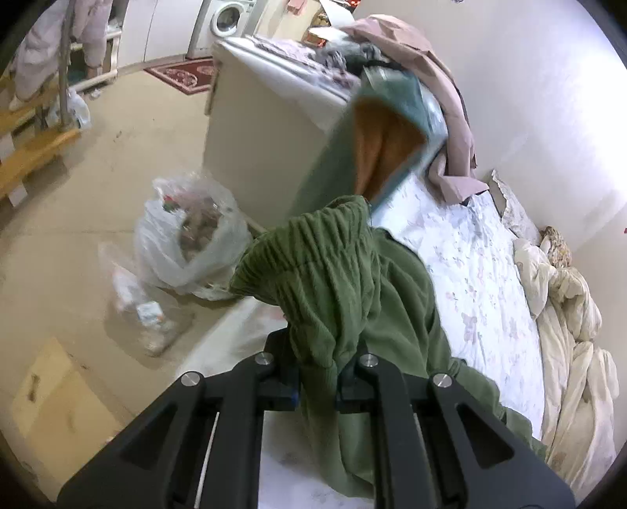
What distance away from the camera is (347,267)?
3.42 inches

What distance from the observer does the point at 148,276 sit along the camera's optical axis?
507mm

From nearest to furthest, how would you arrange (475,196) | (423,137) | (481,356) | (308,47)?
(423,137)
(481,356)
(308,47)
(475,196)

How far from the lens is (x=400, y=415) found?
0.050 meters

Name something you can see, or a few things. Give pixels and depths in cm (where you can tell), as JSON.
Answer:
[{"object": "floral bed sheet", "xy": [470, 266], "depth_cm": 47.9}, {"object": "beige cabinet", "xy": [254, 137], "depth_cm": 46.4}, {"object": "clear plastic bag", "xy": [184, 242]}, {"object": "cream quilt", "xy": [568, 313]}, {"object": "green pants", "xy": [352, 297], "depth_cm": 8.5}]

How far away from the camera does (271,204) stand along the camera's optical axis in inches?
22.21

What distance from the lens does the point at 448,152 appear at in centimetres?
55.8

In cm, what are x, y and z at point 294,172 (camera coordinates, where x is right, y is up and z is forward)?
(-3.9, 15.9, 46.7)

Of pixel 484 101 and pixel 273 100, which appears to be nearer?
pixel 273 100

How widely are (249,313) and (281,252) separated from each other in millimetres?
187

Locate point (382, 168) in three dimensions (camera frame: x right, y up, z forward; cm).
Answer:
(5.6, 6.9, 18.5)

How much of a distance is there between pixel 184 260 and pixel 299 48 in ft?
1.998

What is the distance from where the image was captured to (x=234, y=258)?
595 millimetres

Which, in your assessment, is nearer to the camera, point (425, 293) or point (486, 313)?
point (425, 293)

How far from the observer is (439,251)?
0.425m

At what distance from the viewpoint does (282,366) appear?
0.077 m

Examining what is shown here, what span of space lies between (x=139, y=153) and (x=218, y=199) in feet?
1.957

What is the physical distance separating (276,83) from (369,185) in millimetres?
307
